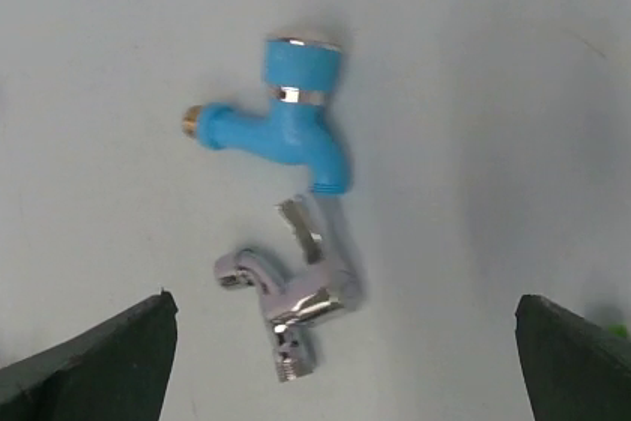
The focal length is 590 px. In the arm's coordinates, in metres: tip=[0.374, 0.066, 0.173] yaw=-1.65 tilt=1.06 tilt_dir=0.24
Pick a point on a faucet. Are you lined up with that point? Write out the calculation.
Faucet: pixel (302, 65)
Going straight down, the gripper lands at: (504, 296)
Error right in the image ≈ -0.090 m
Error up in the image ≈ 0.119 m
Image right, in the arm's axes = (cos(yaw), sin(yaw)) = (cos(-1.65), sin(-1.65)) = (-0.079, -0.997)
Image up, in the arm's axes = (-sin(yaw), cos(yaw)) = (0.997, -0.079)
Move = error right * image right + error up * image up = -0.090 * (-0.079, -0.997) + 0.119 * (0.997, -0.079) = (0.126, 0.080) m
Goal = tip + move = (0.374, 0.066) + (0.126, 0.080) = (0.500, 0.146) m
Distance to move = sqrt(0.126^2 + 0.080^2) = 0.149 m
Lined up (within 0.02 m)? 0.149 >= 0.02, so no
